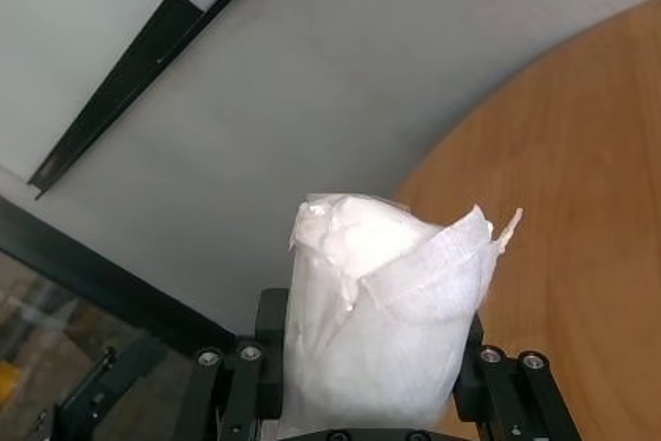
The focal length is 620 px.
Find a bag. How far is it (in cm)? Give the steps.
Pixel: (376, 311)
Edges: (287, 313), (469, 324)
Apparent size = sqrt((469 - 287)^2 + (324 - 313)^2) = 182 px
Physical size ≈ 4.0 cm
Distance = focal length * physical size / apparent size = 620 * 4.0 / 182 = 13.6 cm
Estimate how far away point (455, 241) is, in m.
0.13
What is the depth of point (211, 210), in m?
1.36
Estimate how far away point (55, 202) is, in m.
1.89
